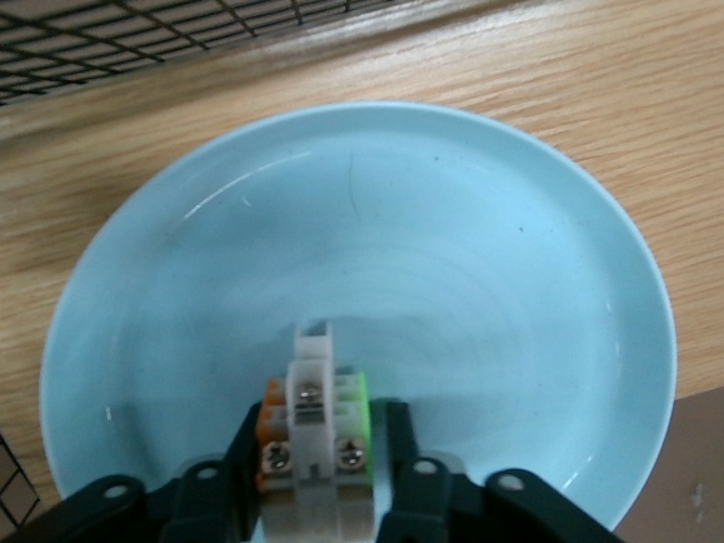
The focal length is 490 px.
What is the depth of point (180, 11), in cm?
9.0
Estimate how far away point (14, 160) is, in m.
0.131
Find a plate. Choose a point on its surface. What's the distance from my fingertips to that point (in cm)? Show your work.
Where the fingertips would meet: at (331, 431), depth ≈ 16.4 cm
Plate: at (492, 292), depth ≈ 15.4 cm
Ahead = object depth - fingertip depth = 15.4 - 16.4 = -1.0 cm
Right of the fingertips ≈ 5.2 cm
Down from the fingertips ≈ -4.8 cm
Distance = √(ahead² + right² + down²) = √((-1.0)² + 5.2² + (-4.8)²) = 7.1 cm
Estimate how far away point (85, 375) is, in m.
0.138
